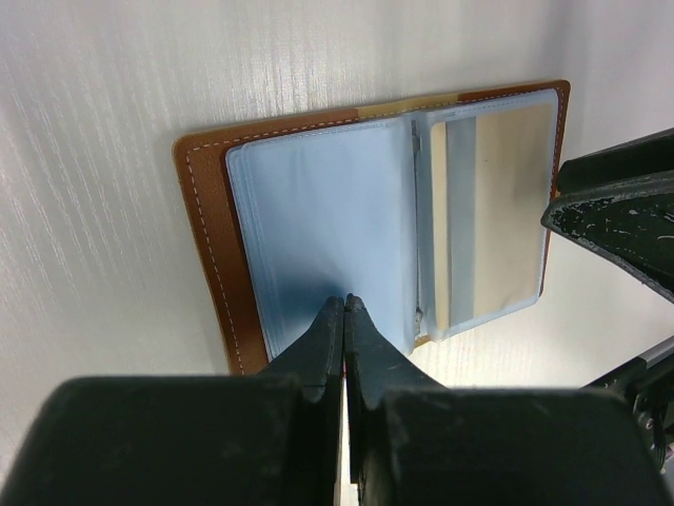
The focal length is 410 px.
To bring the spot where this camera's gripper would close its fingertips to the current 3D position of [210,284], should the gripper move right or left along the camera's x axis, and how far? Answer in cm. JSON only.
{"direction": "left", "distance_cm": 4.2}

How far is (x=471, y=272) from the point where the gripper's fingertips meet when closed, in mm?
59

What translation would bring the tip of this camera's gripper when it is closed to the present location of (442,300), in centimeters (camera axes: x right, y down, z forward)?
(4.0, 0.0, 2.0)

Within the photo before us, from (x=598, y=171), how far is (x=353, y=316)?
0.372 ft

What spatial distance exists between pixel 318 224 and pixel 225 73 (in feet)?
0.17

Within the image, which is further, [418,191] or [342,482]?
[418,191]

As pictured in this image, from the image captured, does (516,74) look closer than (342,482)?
No

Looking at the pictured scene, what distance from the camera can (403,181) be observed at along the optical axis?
14.4 cm

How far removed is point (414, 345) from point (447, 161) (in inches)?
3.11

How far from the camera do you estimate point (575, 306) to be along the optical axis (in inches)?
9.46

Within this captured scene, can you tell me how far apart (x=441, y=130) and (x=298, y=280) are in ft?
0.23

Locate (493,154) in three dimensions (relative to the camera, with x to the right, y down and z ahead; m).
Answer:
(0.057, -0.037, 0.154)

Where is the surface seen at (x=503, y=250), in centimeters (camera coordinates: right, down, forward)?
(6.9, -0.1, 17.6)

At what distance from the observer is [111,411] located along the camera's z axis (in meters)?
0.03

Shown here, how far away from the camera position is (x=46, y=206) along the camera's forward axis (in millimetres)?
104

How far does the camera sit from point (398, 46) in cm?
13.4

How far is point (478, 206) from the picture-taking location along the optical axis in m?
0.16

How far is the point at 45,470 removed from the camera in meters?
0.03

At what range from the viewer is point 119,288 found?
11.9cm

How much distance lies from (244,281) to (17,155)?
0.07 m

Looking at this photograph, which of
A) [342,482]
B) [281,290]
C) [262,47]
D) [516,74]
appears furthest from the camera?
[516,74]

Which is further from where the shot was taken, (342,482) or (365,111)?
(365,111)

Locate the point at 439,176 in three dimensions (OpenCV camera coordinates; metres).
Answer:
(0.035, -0.027, 0.146)

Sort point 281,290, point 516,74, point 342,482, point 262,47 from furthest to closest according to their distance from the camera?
point 516,74 > point 281,290 > point 262,47 > point 342,482

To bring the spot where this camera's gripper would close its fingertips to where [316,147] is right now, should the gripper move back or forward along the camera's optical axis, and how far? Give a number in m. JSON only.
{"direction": "back", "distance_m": 0.024}

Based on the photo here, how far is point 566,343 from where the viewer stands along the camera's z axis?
24.9 cm

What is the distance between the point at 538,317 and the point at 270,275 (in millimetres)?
164
